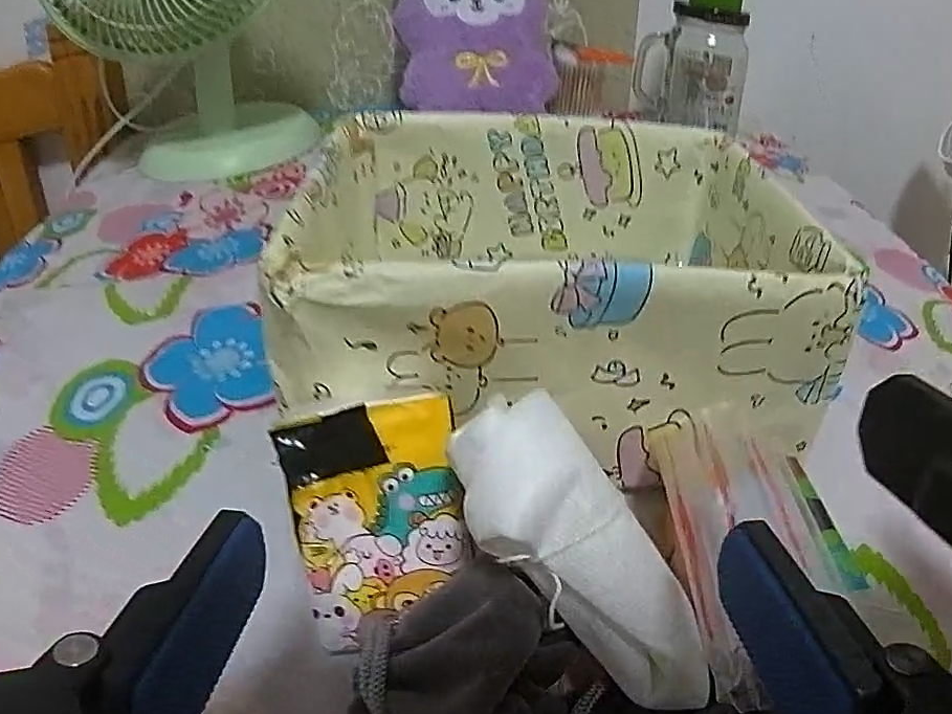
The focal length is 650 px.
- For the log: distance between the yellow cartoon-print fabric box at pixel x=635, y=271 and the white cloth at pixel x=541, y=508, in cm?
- 7.7 centimeters
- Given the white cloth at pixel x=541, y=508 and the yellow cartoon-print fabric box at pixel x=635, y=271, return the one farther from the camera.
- the yellow cartoon-print fabric box
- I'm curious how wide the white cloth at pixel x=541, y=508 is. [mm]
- 27 millimeters
